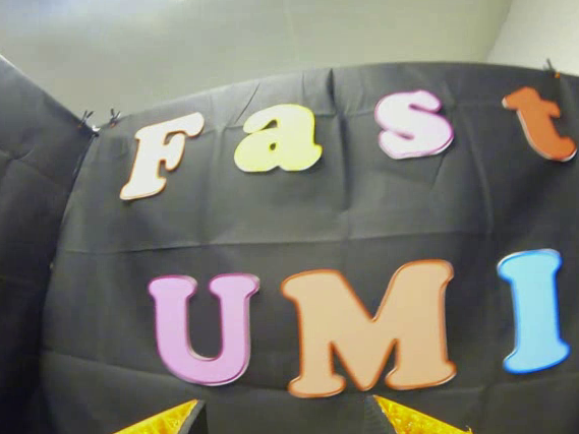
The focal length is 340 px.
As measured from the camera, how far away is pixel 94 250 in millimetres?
840

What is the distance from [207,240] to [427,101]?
2.379 feet

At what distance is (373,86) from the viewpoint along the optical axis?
0.898 meters

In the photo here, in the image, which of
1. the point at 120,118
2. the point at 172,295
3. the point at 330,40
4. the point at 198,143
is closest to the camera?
the point at 172,295

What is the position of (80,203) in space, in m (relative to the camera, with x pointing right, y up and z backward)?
(-0.670, 0.082, -0.945)

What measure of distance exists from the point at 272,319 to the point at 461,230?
461 millimetres

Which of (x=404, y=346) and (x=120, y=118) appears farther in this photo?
(x=120, y=118)

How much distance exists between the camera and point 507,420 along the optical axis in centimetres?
45.0

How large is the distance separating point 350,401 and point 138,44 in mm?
2401

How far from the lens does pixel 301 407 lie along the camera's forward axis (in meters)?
0.563

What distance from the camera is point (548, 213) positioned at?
62.5 centimetres

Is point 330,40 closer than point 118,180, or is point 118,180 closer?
point 118,180

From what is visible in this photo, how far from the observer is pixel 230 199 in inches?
32.41

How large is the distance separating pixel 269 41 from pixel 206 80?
54.7cm

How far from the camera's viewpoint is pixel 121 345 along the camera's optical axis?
0.682 meters

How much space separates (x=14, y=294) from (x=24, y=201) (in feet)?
1.066

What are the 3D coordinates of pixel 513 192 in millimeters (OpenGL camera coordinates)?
(523, 94, -667)

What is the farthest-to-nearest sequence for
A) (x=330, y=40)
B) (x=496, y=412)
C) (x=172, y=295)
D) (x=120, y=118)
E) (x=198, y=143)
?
(x=330, y=40)
(x=120, y=118)
(x=198, y=143)
(x=172, y=295)
(x=496, y=412)

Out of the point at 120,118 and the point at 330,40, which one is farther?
the point at 330,40

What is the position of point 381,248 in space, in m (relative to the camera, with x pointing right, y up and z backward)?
(0.192, -0.069, -0.681)

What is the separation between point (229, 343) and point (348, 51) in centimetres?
211.8

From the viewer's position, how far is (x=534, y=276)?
0.575m

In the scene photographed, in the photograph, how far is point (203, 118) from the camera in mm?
983
